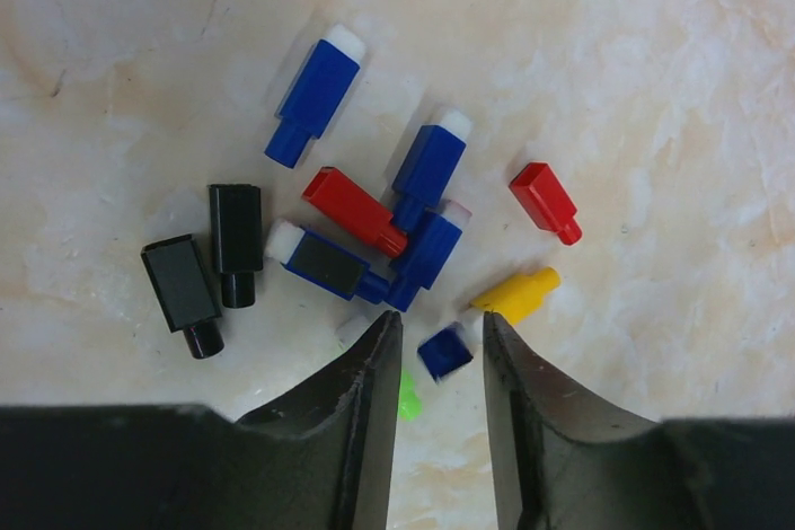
[INFO] the red cap at x=335, y=194 measured width: 1.3 centimetres
[INFO] the red cap at x=335, y=194 end-to-end length: 3.5 centimetres
[INFO] the red cap at x=335, y=194 distance from viewpoint: 13.9 centimetres
